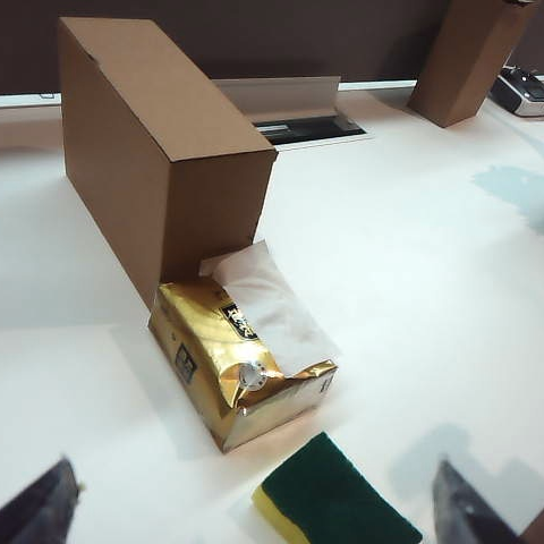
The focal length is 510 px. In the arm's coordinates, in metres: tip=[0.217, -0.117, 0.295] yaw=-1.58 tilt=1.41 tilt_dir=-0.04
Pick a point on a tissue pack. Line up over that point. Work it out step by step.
Tissue pack: pixel (239, 360)
Spot straight below the gripper: below the image
Offset right in the image ≈ 0.003 m
Offset up in the image ≈ 0.210 m
Image right, in the arm's axes = (cos(yaw), sin(yaw)) = (cos(-1.58), sin(-1.58)) = (-0.009, -1.000)
Image up, in the arm's axes = (-sin(yaw), cos(yaw)) = (1.000, -0.009)
Move = offset right · image right + offset up · image up = 0.003 · (-0.009, -1.000) + 0.210 · (1.000, -0.009) = (0.210, -0.005) m
Goal = tip + move = (0.217, -0.117) + (0.210, -0.005) = (0.427, -0.122) m
Length of the move = √(0.210² + (-0.005)²) = 0.210 m
Lined up before the move (within 0.02 m)? 0.210 ≥ 0.02, so no
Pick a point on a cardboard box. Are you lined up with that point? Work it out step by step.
Cardboard box: pixel (152, 141)
Spot straight below the gripper: below the image
Offset right in the image ≈ -0.087 m
Offset up in the image ≈ 0.297 m
Image right, in the arm's axes = (cos(yaw), sin(yaw)) = (cos(-1.58), sin(-1.58)) = (-0.009, -1.000)
Image up, in the arm's axes = (-sin(yaw), cos(yaw)) = (1.000, -0.009)
Move = offset right · image right + offset up · image up = -0.087 · (-0.009, -1.000) + 0.297 · (1.000, -0.009) = (0.298, 0.084) m
Goal = tip + move = (0.217, -0.117) + (0.298, 0.084) = (0.515, -0.033) m
Length of the move = √(0.298² + 0.084²) = 0.310 m
Lined up (within 0.02 m)? 0.310 ≥ 0.02, so no
